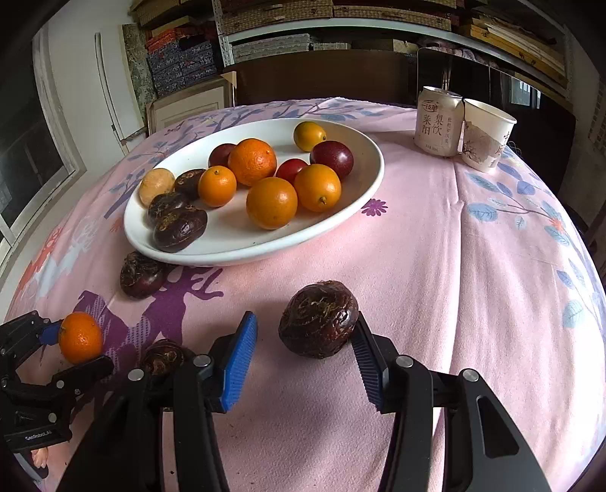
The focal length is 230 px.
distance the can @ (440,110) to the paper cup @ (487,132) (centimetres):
6.3
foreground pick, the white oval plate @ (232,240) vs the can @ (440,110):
white oval plate
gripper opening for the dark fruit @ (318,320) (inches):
1.2
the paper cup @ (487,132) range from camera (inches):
7.0
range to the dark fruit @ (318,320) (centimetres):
9.7
